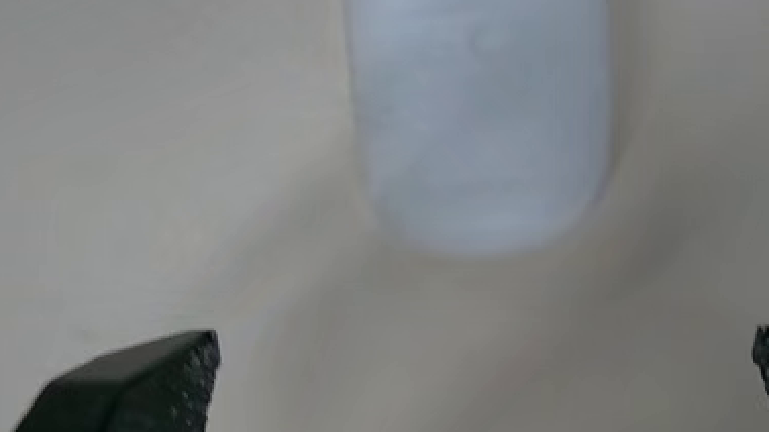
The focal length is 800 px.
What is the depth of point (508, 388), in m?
0.13
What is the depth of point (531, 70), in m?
0.12
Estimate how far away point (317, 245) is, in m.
0.14
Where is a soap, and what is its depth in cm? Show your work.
Pixel: (478, 49)
Opposite edges: (349, 67), (609, 50)
Size in the image = √((609 - 349)² + (67 - 50)²) = 261 px
True size ≈ 4.2 cm
Distance from the camera = focal length · true size / size in the image = 800 · 4.2 / 261 = 12.9 cm
